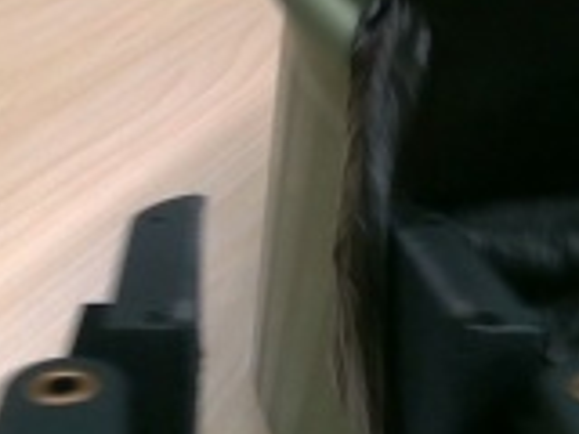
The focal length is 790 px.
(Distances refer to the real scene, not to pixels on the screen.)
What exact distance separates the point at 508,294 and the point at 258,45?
45.0 centimetres

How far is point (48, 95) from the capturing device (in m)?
0.443

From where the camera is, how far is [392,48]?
10.9 cm

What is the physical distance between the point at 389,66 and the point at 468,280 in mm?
37

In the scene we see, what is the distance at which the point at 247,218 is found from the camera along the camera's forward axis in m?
0.401

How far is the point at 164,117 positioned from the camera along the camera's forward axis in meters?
0.446

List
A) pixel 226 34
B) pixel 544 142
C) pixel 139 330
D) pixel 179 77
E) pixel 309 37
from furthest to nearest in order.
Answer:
pixel 226 34 > pixel 179 77 > pixel 309 37 > pixel 544 142 > pixel 139 330

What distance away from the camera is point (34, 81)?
449mm

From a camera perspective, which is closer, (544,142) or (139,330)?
(139,330)

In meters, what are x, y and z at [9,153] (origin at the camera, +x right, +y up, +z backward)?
(-0.149, 0.034, -0.404)

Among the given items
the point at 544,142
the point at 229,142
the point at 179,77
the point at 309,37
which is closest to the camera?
the point at 544,142

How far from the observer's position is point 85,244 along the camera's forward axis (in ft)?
1.211

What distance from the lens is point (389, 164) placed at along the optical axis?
0.333ft

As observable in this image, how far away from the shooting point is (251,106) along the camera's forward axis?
0.466 m

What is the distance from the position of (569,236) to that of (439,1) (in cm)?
3.7

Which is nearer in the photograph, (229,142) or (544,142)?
(544,142)

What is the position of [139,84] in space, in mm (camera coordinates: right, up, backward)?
(-91, 79, -464)

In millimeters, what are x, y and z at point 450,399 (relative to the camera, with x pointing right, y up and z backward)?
(15, -18, -78)

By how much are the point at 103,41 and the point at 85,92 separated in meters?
0.056

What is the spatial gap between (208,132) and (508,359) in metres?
0.379

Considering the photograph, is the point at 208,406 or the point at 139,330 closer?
the point at 139,330

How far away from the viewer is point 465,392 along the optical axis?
3.06 inches
